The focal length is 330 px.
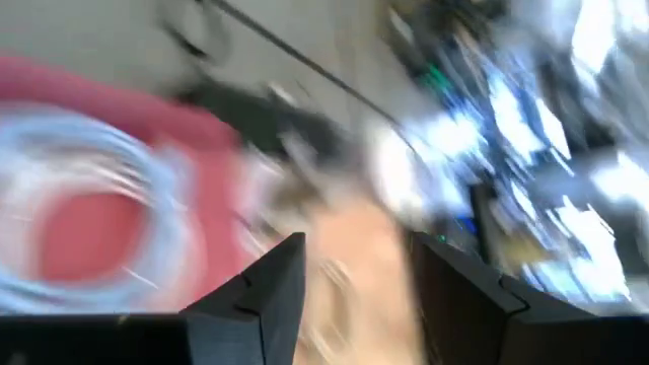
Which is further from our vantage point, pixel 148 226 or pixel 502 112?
pixel 502 112

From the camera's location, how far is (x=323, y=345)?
43.4 centimetres

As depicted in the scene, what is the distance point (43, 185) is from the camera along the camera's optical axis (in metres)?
0.21

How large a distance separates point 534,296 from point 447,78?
385.0cm

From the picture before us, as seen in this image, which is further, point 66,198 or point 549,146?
point 549,146

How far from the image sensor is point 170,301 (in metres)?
0.24

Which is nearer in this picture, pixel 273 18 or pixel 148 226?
pixel 148 226

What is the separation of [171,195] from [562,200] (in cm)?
319.0

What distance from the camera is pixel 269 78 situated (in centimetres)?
156.8

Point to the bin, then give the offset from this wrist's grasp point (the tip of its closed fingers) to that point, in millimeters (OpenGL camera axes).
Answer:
[219, 193], offset (-106, 13, -182)

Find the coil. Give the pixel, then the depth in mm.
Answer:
(91, 183), 225 mm

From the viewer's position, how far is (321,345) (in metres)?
0.43

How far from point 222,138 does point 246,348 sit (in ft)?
0.84

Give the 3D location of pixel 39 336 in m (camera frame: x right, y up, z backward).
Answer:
(-0.032, -0.016, -0.036)

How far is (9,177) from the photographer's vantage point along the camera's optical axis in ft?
0.63

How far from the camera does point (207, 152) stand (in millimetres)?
292

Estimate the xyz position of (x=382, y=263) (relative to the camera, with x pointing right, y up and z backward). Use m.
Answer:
(0.112, -0.156, -0.662)

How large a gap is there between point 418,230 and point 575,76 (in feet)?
9.97

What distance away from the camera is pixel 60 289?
194 mm
